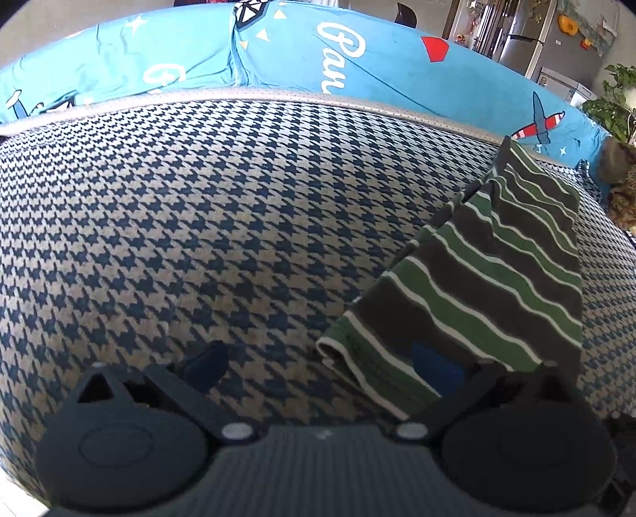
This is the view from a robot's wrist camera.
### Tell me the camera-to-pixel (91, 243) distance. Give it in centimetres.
19.5 cm

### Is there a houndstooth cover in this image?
yes

